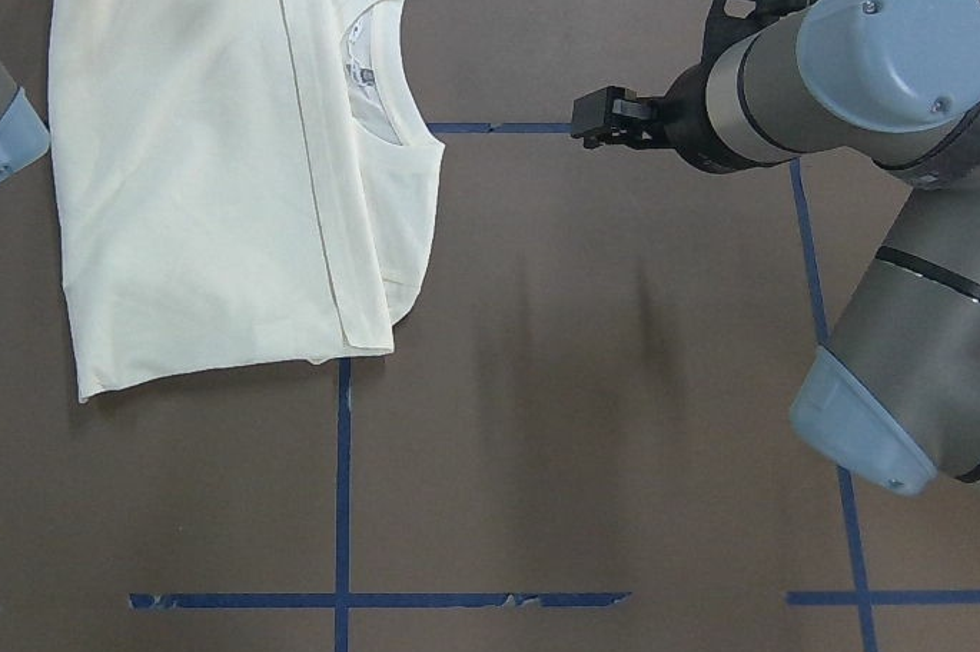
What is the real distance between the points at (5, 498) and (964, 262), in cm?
67.6
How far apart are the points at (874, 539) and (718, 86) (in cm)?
42.7
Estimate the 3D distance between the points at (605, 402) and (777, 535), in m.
0.16
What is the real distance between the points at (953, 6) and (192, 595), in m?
0.63
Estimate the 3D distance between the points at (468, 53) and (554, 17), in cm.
8.9
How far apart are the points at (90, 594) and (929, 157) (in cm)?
63.2
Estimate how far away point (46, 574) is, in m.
0.76
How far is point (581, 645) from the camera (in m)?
0.75
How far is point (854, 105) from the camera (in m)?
0.47
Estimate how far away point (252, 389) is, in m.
0.82
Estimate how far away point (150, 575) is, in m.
0.76
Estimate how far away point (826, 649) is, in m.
0.75
